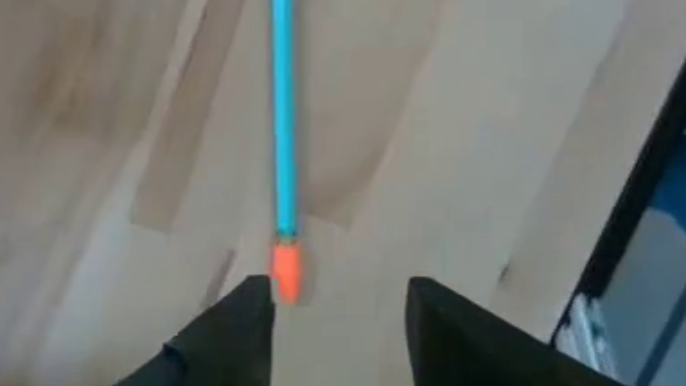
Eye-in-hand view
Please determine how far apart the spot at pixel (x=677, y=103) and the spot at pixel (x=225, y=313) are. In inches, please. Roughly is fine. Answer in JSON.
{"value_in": 12}

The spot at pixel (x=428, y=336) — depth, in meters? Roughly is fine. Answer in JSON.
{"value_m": 0.09}

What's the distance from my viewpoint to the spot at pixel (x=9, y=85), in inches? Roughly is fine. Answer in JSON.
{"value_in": 7}

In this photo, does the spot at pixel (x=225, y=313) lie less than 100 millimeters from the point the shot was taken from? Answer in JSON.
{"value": true}

